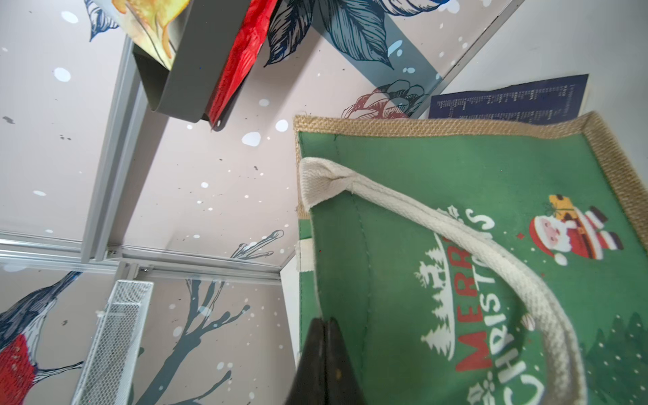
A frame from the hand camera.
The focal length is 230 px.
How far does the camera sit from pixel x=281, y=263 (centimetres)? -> 70.3 centimetres
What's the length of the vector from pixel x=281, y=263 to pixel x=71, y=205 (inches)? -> 18.6 inches
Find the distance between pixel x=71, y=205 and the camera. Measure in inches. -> 15.6 inches
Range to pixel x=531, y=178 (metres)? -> 0.174 metres
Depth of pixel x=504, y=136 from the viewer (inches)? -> 7.4 inches
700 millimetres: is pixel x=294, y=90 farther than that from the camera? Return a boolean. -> false
